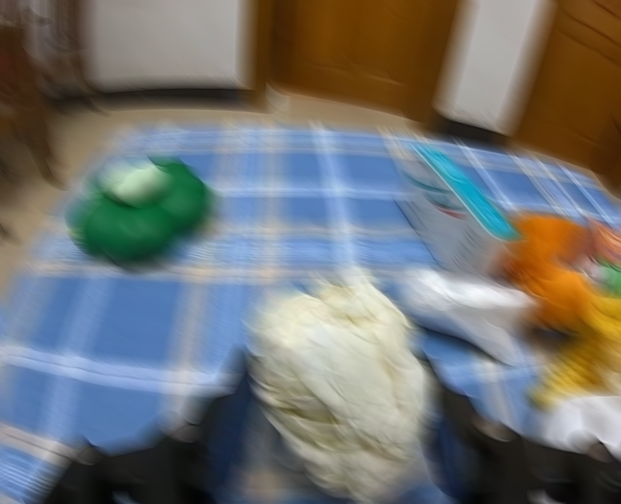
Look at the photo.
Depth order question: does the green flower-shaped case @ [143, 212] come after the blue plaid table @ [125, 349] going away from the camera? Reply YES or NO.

YES

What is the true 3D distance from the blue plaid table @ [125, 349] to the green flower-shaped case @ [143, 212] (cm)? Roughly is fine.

Approximately 8 cm

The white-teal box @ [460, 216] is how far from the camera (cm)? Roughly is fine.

Approximately 19 cm

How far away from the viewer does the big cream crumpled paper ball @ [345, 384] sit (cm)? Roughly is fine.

Approximately 8 cm

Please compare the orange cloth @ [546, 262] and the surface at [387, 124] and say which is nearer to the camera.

The orange cloth @ [546, 262]

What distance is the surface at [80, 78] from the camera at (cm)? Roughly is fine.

Approximately 168 cm

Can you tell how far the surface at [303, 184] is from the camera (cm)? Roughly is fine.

Approximately 27 cm

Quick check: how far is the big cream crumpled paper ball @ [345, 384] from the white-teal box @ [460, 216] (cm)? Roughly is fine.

Approximately 14 cm

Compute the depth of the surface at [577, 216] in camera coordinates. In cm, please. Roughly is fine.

Approximately 27 cm

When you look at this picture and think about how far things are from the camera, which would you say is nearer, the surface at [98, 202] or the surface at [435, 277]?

The surface at [435, 277]

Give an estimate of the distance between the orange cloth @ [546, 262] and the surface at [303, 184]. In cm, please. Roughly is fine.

Approximately 18 cm

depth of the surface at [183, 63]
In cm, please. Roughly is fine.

Approximately 162 cm

